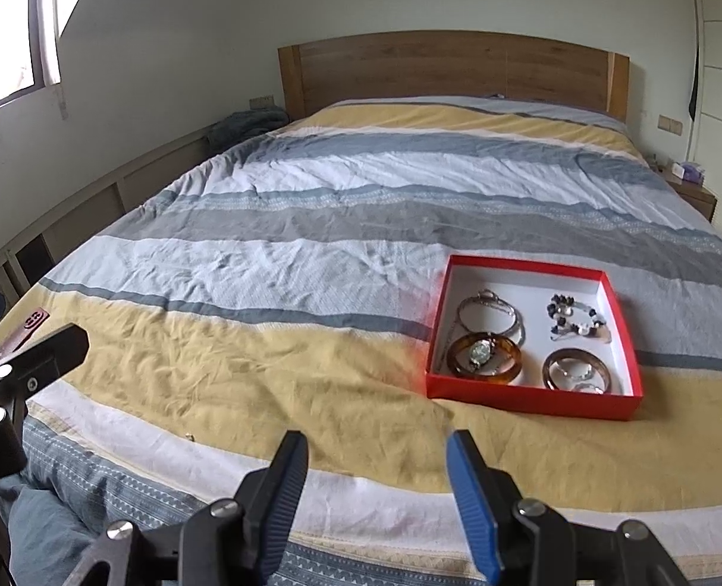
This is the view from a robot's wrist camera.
Find the depth of point (x=103, y=136). Answer: 123.0 cm
the depth at point (x=559, y=253)? Answer: 48.7 cm
In terms of distance to the camera, which is greater: point (x=374, y=207) or point (x=460, y=44)? Answer: point (x=460, y=44)
Give me the range from the camera to point (x=140, y=122). Answer: 142.4 cm
Tell me the distance from the camera to point (x=511, y=401). Answer: 28.1 cm
